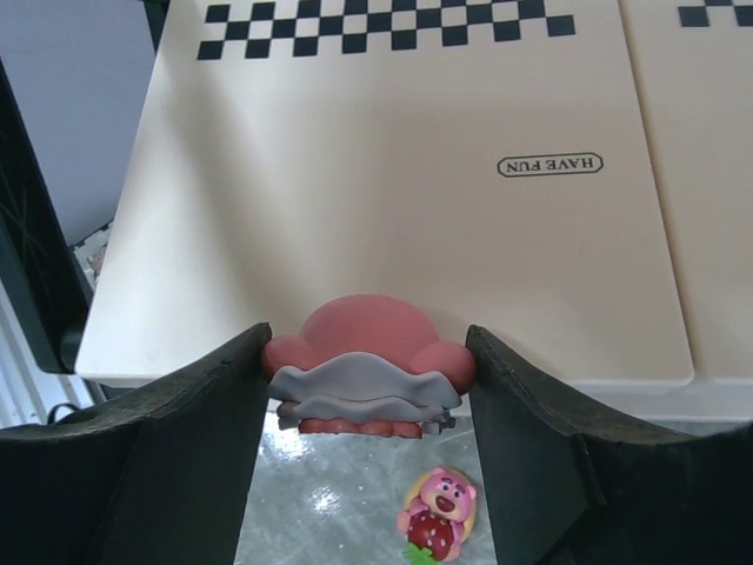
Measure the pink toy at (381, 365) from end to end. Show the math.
Actual size: about 5.8 cm
Edge pixels: (262, 360), (474, 370)
Apparent size = sqrt((474 - 262)^2 + (370 - 360)^2) = 212 px
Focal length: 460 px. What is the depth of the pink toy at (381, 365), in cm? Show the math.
Distance from the camera = focal length * actual size / apparent size = 460 * 5.8 / 212 = 12.6 cm
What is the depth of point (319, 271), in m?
0.180
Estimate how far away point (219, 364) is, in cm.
10.7
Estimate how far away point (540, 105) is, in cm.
19.7
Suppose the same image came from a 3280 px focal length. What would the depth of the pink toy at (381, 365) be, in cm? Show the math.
Distance from the camera = focal length * actual size / apparent size = 3280 * 5.8 / 212 = 89.7 cm
